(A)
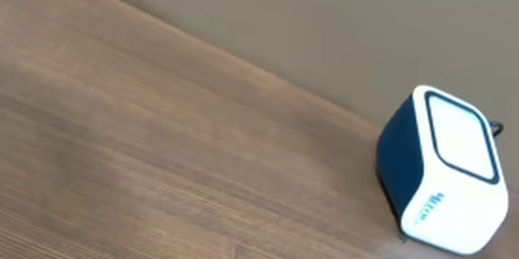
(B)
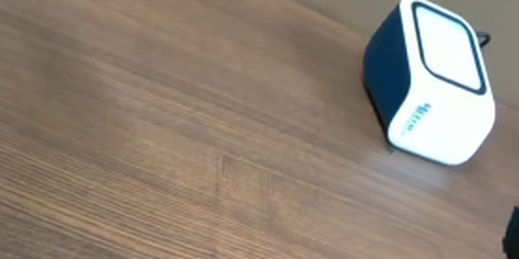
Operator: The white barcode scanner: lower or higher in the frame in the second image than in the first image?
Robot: Higher.
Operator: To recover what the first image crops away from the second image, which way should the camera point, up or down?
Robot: Down.
